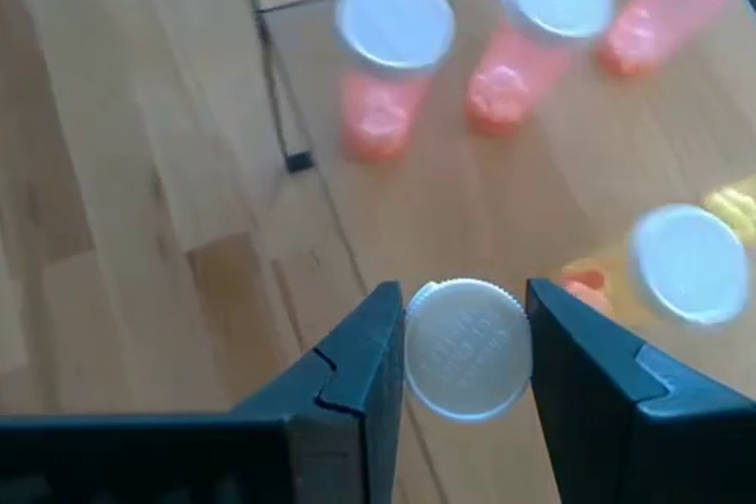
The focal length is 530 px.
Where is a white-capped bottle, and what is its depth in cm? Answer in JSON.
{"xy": [465, 345], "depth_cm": 10.2}
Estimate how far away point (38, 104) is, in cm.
31.5
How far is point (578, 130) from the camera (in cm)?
19.6
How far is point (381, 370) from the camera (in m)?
0.070
